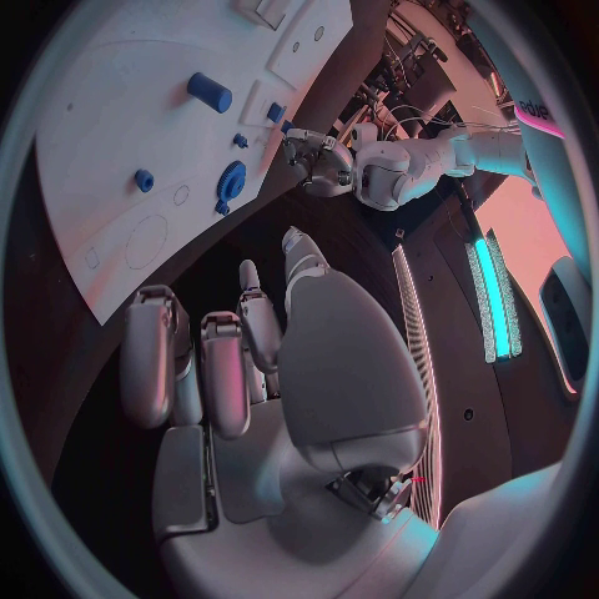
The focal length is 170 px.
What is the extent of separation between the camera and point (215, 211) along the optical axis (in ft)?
0.870

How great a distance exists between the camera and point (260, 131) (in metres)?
0.220

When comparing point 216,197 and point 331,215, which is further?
point 331,215

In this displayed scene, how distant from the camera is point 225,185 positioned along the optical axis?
0.223 metres

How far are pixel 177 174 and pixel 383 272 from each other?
2.360 meters

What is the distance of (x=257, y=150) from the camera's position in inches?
10.04

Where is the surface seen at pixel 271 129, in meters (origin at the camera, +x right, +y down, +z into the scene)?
(-0.042, -0.242, 0.239)

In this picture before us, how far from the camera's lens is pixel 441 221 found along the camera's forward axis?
68.56 inches

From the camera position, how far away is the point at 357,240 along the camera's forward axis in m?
1.965

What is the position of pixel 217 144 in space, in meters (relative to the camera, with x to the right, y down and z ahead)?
(-0.096, -0.155, 0.162)

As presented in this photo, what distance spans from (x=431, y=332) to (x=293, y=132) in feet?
5.941

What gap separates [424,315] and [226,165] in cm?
200.4

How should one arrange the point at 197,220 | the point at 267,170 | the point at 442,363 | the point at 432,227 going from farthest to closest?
the point at 432,227
the point at 442,363
the point at 267,170
the point at 197,220

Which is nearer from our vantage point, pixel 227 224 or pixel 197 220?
pixel 197 220

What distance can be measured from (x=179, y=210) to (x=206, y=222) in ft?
0.282

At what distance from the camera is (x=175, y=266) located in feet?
0.844

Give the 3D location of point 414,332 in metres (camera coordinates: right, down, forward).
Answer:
(1.293, 0.285, 1.533)

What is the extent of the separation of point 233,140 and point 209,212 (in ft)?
0.349

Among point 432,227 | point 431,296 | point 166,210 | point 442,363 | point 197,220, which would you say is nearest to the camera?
point 166,210

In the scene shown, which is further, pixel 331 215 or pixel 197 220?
pixel 331 215

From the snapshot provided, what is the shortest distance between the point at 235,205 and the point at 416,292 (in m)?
2.153

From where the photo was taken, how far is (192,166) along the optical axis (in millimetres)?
148

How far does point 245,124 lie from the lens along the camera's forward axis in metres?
0.170
